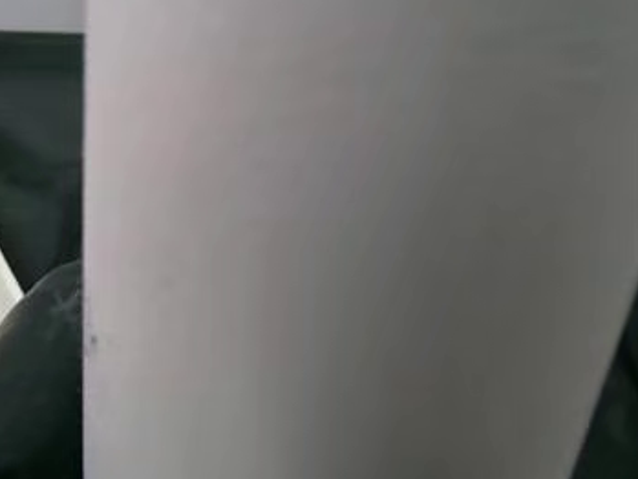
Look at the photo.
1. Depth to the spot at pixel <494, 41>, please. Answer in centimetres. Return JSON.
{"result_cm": 5.0}
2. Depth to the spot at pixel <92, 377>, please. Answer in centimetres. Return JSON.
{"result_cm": 6.2}
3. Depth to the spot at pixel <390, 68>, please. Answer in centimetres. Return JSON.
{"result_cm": 5.2}
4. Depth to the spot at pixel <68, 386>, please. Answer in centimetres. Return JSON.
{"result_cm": 6.4}
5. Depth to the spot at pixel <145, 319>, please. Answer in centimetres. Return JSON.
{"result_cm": 5.7}
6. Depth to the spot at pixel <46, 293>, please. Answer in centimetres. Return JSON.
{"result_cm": 7.4}
